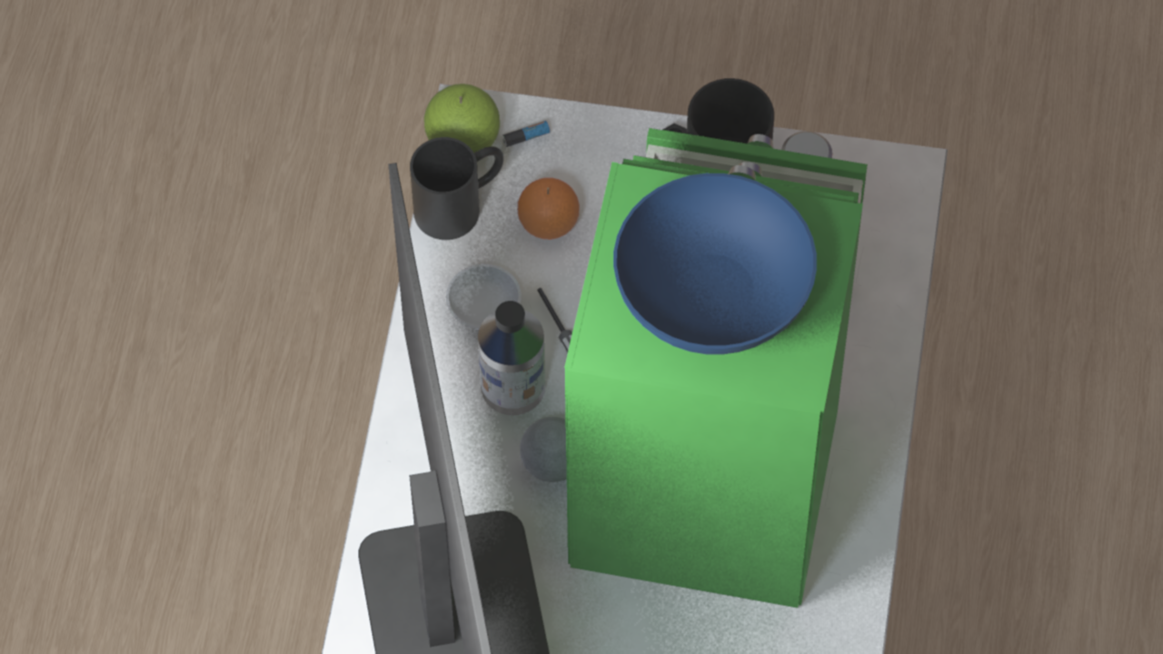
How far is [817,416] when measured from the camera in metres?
3.329

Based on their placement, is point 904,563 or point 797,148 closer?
point 797,148

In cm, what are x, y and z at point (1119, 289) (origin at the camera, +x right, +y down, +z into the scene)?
(67.6, -4.7, 463.5)

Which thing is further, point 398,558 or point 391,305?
point 391,305

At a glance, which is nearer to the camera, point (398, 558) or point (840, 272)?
point (840, 272)

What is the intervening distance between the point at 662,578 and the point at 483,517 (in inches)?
7.60

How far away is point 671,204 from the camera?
11.133 ft

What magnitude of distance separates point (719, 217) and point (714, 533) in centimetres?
34.7

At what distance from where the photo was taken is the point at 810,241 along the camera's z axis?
131.77 inches

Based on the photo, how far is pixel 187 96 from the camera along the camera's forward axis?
478.0cm

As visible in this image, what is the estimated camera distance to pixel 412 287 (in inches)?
131.31

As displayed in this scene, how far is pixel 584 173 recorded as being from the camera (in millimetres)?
3936

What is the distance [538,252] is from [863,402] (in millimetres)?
381

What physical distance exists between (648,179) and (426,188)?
1.422 ft

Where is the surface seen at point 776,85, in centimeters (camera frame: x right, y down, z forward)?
(25.3, -31.3, 478.5)

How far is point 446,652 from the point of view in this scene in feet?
11.982

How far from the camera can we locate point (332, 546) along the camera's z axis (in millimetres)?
4463
